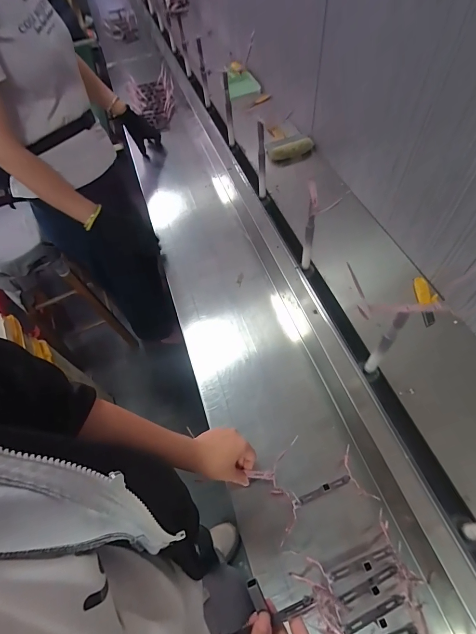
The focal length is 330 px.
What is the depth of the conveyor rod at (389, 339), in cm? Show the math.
Edge pixels: (404, 312), (366, 373)
Actual size ≈ 10.9 cm
Apparent size = sqrt((404 - 366)^2 + (373 - 312)^2) = 72 px
Distance from the camera = focal length * actual size / apparent size = 330 * 10.9 / 72 = 50.0 cm
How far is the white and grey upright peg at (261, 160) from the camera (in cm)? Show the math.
Edge pixels: (260, 120), (263, 200)
Actual size ≈ 18.6 cm
Apparent size = sqrt((263 - 260)^2 + (200 - 120)^2) = 80 px
Distance from the camera = focal length * actual size / apparent size = 330 * 18.6 / 80 = 76.7 cm
